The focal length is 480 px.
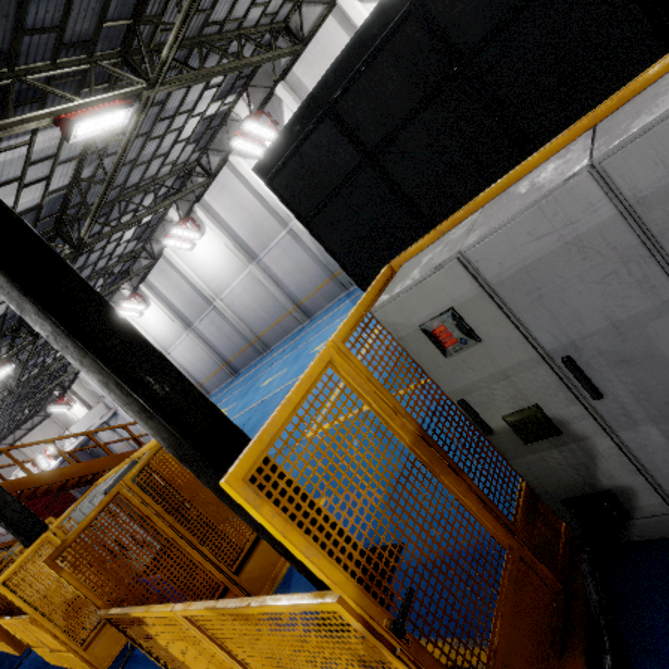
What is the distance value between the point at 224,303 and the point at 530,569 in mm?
25315

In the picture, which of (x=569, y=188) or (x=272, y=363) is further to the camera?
(x=272, y=363)

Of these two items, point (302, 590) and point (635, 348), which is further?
point (302, 590)

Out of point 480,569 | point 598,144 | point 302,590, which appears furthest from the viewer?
point 302,590

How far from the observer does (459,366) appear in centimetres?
277

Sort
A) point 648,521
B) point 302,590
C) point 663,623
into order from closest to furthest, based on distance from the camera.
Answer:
1. point 663,623
2. point 648,521
3. point 302,590

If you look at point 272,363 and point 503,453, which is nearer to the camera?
point 503,453

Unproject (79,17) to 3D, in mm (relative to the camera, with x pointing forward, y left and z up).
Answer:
(9607, 5111, 6398)

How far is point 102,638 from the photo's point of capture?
8.18 meters

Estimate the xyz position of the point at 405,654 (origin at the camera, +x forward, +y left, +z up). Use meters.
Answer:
(2.23, -0.33, -1.46)

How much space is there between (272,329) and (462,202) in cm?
1972

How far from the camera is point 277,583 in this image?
605cm

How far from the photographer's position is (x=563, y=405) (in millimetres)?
2602

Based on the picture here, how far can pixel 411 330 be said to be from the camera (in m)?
2.77

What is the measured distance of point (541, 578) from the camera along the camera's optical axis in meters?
3.01

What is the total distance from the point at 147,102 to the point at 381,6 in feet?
25.2

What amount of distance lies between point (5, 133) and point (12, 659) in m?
14.0

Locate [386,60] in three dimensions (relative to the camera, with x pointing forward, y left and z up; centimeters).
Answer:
(689, -76, 405)

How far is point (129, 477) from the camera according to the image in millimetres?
5599

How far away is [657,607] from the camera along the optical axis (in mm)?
2619

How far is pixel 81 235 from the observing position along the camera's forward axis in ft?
53.2

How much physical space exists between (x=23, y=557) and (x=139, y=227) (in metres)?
18.7

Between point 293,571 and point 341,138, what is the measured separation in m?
6.51
